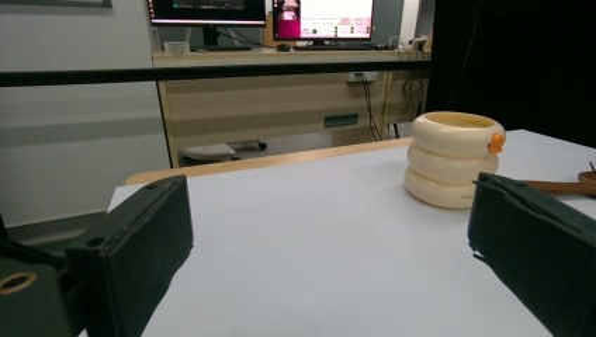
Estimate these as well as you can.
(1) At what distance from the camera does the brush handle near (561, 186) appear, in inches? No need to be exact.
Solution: 15 in.
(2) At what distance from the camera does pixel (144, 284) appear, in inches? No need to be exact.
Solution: 3 in.
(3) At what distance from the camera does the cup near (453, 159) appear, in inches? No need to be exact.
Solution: 13 in.
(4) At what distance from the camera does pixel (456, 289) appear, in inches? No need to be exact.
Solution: 10 in.
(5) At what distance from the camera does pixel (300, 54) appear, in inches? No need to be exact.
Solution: 59 in.
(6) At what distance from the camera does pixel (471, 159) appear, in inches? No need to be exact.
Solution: 13 in.
